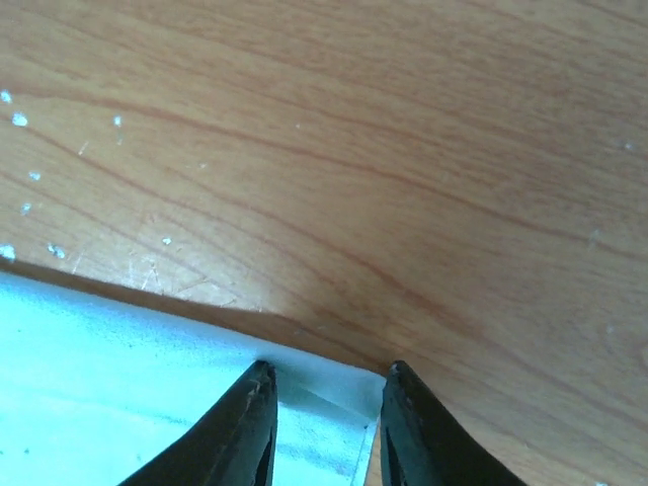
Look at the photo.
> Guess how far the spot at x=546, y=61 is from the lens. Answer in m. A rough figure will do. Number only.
0.08
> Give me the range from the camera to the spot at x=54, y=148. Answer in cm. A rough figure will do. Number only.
9
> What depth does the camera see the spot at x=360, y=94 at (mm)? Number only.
81
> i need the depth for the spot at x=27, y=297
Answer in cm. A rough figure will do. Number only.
10
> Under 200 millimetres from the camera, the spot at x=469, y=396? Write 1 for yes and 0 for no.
1
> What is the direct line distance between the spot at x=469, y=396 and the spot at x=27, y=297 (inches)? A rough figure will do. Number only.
4
